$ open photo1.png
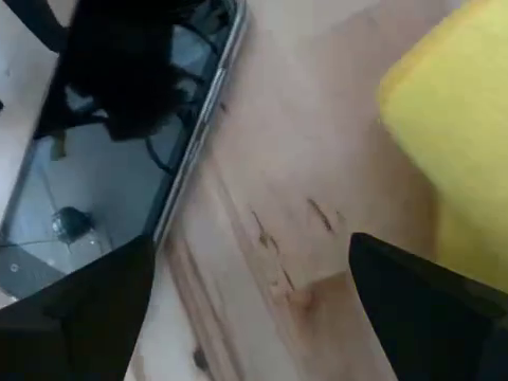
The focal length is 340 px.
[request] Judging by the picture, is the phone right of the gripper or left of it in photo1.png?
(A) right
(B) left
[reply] (B) left
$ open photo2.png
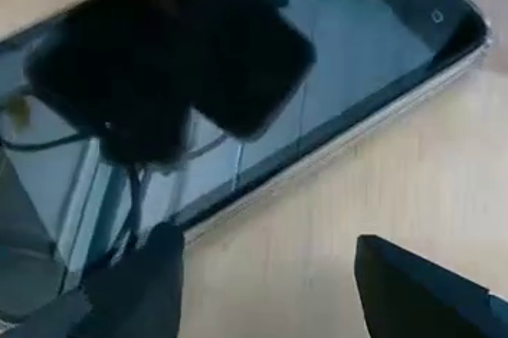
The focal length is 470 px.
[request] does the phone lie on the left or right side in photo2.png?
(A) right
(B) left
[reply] (B) left
